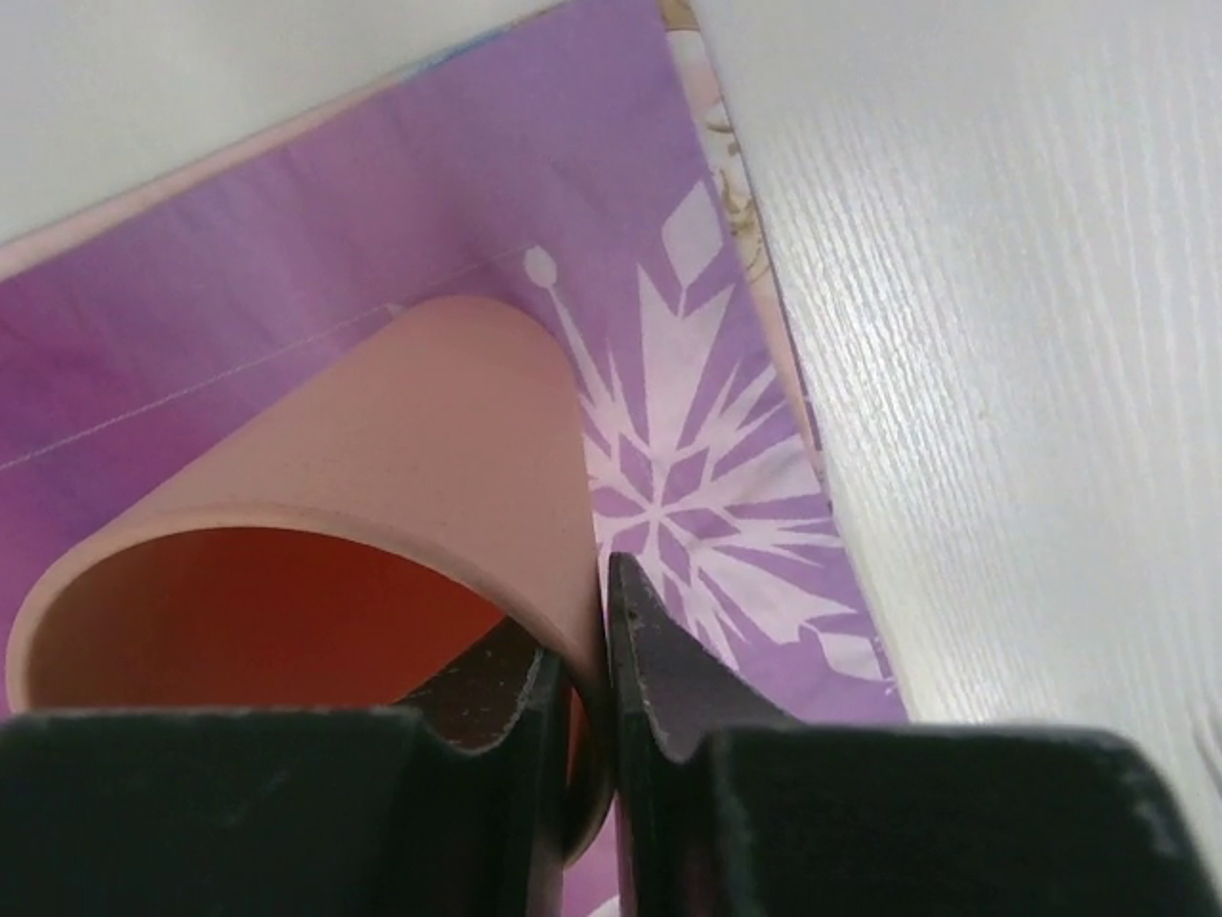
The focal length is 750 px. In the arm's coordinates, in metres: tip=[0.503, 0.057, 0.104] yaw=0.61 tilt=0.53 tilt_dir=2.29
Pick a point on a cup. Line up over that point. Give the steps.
Cup: pixel (344, 478)
Spot straight below the gripper: (612, 444)
Error right in the picture ~ -0.030 m
Error up in the picture ~ 0.033 m, after correcting for the viewing angle (in raw pixels, the point is below the landing spot)
Picture right, in the arm's axes = (cos(yaw), sin(yaw)) = (cos(0.61), sin(0.61)) = (0.820, 0.573)
Picture up, in the arm's axes = (-sin(yaw), cos(yaw)) = (-0.573, 0.820)
Move = error right * picture right + error up * picture up = -0.030 * (0.820, 0.573) + 0.033 * (-0.573, 0.820) = (-0.044, 0.010) m
New position = tip + move = (0.503, 0.057) + (-0.044, 0.010) = (0.459, 0.067) m
Distance to move = sqrt((-0.044)**2 + 0.010**2) = 0.045 m
Already lined up (within 0.02 m)? 0.045 >= 0.02, so no
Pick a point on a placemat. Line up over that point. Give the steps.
Placemat: pixel (707, 442)
Spot straight below the gripper: (612, 444)
Error right in the picture ~ 0.028 m
Error up in the picture ~ 0.002 m
Picture right, in the arm's axes = (cos(yaw), sin(yaw)) = (cos(0.61), sin(0.61)) = (0.820, 0.573)
Picture up, in the arm's axes = (-sin(yaw), cos(yaw)) = (-0.573, 0.820)
Move = error right * picture right + error up * picture up = 0.028 * (0.820, 0.573) + 0.002 * (-0.573, 0.820) = (0.022, 0.018) m
New position = tip + move = (0.503, 0.057) + (0.022, 0.018) = (0.525, 0.075) m
Distance to move = sqrt(0.022**2 + 0.018**2) = 0.028 m
Already lined up (within 0.02 m)? 0.028 >= 0.02, so no
